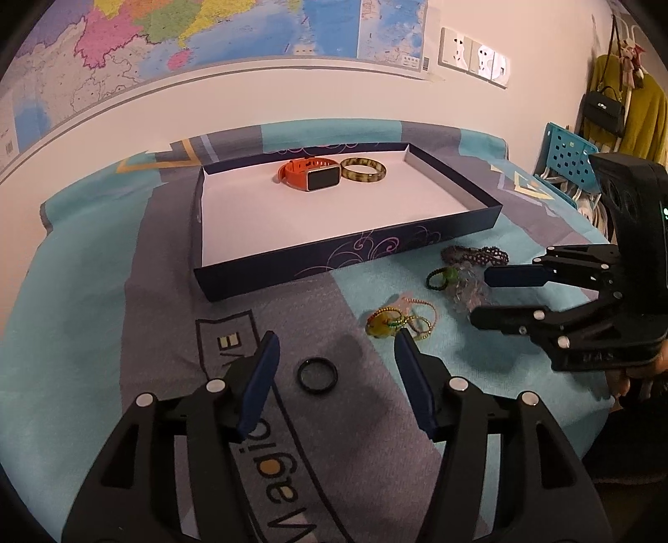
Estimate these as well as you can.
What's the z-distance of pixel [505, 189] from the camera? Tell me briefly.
Seen from the camera, pixel [505, 189] lies at a depth of 34.3 cm.

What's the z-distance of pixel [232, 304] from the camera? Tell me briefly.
Seen from the camera, pixel [232, 304] lies at a depth of 16.4 cm.

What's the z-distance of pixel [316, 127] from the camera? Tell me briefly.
Seen from the camera, pixel [316, 127] lies at a depth of 36.6 cm.

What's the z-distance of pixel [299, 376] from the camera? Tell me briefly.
Seen from the camera, pixel [299, 376] lies at a depth of 13.3 cm.

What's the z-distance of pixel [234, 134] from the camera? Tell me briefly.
Seen from the camera, pixel [234, 134] lies at a depth of 32.5 cm.

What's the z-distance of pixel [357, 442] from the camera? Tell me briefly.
Seen from the camera, pixel [357, 442] lies at a depth of 10.8 cm.

